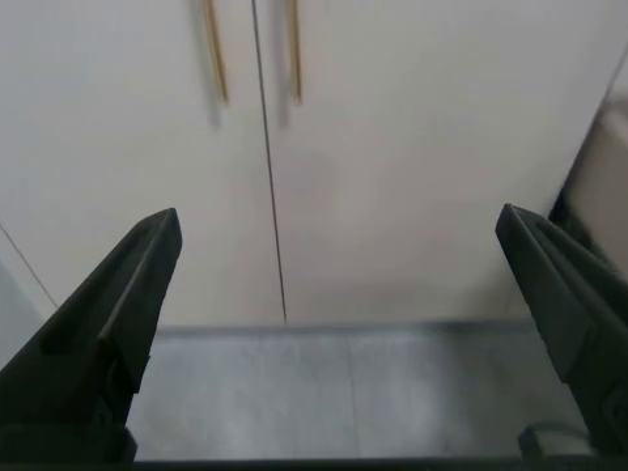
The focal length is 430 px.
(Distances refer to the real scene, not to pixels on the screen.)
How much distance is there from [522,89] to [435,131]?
0.311ft

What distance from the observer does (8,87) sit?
1.390 ft

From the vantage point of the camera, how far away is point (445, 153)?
1.625ft

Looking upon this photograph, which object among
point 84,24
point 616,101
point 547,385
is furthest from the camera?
point 547,385

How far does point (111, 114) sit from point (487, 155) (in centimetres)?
41.6

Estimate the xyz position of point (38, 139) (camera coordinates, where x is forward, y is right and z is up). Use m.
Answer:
(0.463, -0.300, 0.105)

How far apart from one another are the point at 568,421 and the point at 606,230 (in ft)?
1.26

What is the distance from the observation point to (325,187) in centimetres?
52.1

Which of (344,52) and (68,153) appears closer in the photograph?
(344,52)

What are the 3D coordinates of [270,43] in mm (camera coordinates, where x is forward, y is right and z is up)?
(403, -41, 180)

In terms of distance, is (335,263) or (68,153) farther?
(335,263)

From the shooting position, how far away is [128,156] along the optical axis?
0.48m

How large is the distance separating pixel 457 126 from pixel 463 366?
476 mm

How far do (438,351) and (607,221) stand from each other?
399 millimetres

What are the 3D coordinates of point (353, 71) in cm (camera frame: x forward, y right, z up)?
(42.5, 3.9, 16.2)

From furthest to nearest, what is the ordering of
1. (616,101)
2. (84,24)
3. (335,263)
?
(335,263)
(616,101)
(84,24)

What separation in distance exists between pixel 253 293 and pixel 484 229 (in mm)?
345

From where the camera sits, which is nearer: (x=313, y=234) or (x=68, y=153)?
(x=68, y=153)

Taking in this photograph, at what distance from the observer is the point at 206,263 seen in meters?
0.61

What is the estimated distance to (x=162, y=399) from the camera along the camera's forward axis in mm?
742

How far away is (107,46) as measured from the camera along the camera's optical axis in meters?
0.40

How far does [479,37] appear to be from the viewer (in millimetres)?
408

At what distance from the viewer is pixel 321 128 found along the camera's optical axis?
0.47 meters
